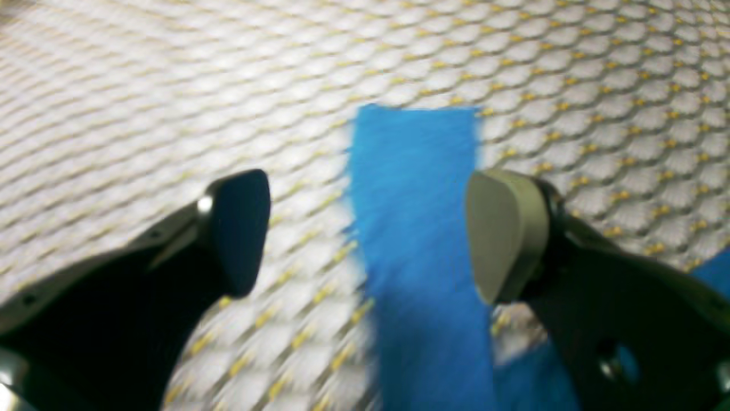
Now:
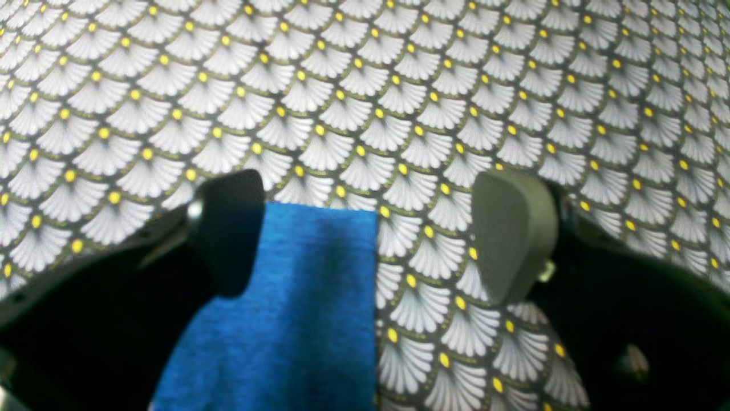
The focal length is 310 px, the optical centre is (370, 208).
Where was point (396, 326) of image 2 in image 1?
hidden
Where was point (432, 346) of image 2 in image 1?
hidden
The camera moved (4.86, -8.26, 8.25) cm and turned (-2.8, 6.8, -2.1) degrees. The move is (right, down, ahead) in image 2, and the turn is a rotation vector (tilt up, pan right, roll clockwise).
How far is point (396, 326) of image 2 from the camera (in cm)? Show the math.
In image 1: hidden, so can't triangulate
Estimated depth ≈ 15.8 cm
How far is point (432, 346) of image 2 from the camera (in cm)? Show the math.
In image 1: hidden, so can't triangulate
Estimated depth ≈ 15.4 cm
